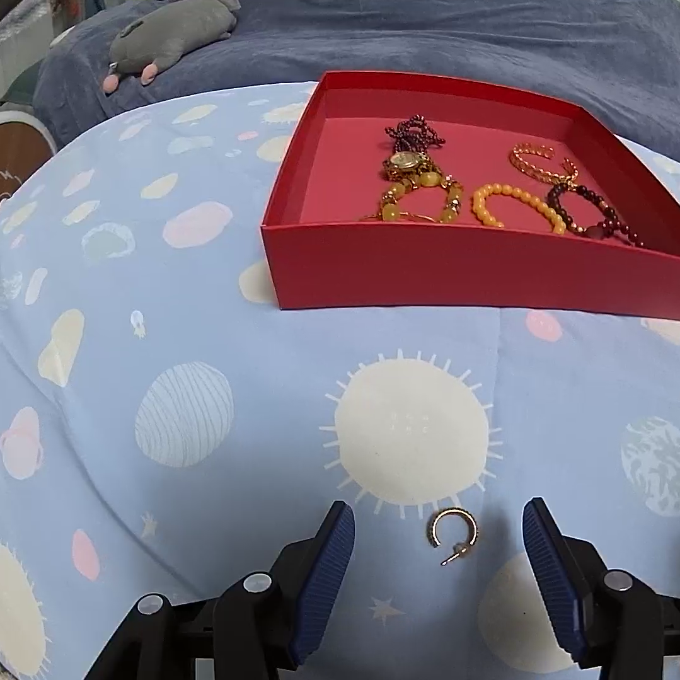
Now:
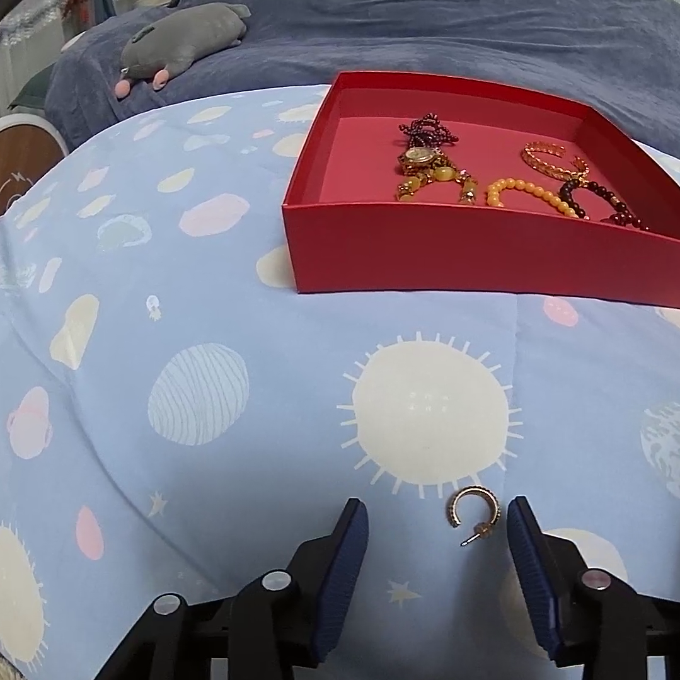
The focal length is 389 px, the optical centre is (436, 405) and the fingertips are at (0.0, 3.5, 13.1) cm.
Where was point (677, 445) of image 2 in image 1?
[657, 461]
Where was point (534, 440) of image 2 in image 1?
[514, 459]
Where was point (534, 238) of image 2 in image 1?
[519, 255]
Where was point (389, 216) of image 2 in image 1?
[371, 237]
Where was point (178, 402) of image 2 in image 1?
[164, 423]
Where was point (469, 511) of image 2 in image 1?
[449, 532]
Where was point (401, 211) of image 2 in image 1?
[384, 232]
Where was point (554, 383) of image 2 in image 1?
[535, 401]
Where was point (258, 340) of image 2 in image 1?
[241, 359]
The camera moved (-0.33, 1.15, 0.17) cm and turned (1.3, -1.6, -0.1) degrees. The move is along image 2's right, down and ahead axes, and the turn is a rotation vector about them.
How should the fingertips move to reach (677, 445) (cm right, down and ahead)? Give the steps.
Match in image 1: (657, 461)
Lens distortion: too large to triangulate
Depth by eye ~ 15.5 cm
Right of the camera ~ 11.2 cm
Down from the camera ~ 1.9 cm
From the fingertips = (right, down, depth) - fingertips = (11.2, 1.9, 15.5) - (0.0, 3.5, 13.1) = (11.2, -1.6, 2.4) cm
Would the fingertips close on that exact spot? no
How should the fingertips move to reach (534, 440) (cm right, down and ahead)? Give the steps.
Match in image 1: (514, 459)
Lens distortion: small
Corrected for the turn = (514, 459) rotated by (-1.3, 1.6, 0.1) degrees = (526, 469)
Shift in y = 469 - 440 = 29 px
Pixels from centre = 469 - 405 = 64 px
Depth = (focal length * move down - pixels from centre * move ahead) / shift = (389 * 1.15 - 64 * 0.17) / 29 = (447.35 - 10.88) / 29 = 436.47 / 29 = 15.1 cm
Right of the camera = (x - centre x) * depth / focal length = (534 - 436) * 15.1 / 389 = 3.8 cm
Down from the camera = (y - centre y) * depth / focal length = (440 - 405) * 15.1 / 389 = 1.4 cm
From the fingertips = (right, down, depth) - fingertips = (3.8, 1.4, 15.1) - (0.0, 3.5, 13.1) = (3.8, -2.1, 2.0) cm
Would the fingertips close on that exact spot? no
